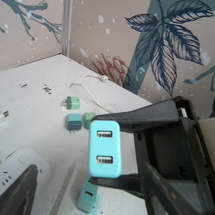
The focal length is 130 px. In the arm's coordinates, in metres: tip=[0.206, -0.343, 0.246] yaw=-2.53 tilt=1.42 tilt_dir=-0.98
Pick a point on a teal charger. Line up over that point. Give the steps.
Teal charger: at (87, 198)
Going straight down, the gripper lands at: (87, 171)
Error right in the image ≈ 0.026 m
Error up in the image ≈ 0.038 m, after correcting for the viewing angle (in raw pixels, the point is below the landing spot)
Image right, in the arm's axes = (cos(yaw), sin(yaw)) = (cos(-2.53), sin(-2.53)) = (-0.819, -0.574)
Image up, in the arm's axes = (-sin(yaw), cos(yaw)) = (0.574, -0.819)
Move = error right × image right + error up × image up = 0.026 × (-0.819, -0.574) + 0.038 × (0.574, -0.819) = (0.001, -0.046) m
Goal = tip + move = (0.206, -0.343) + (0.001, -0.046) = (0.207, -0.389) m
Distance to move = √(0.001² + (-0.046)²) = 0.046 m
Lined up before moving (within 0.02 m)? 0.046 ≥ 0.02, so no
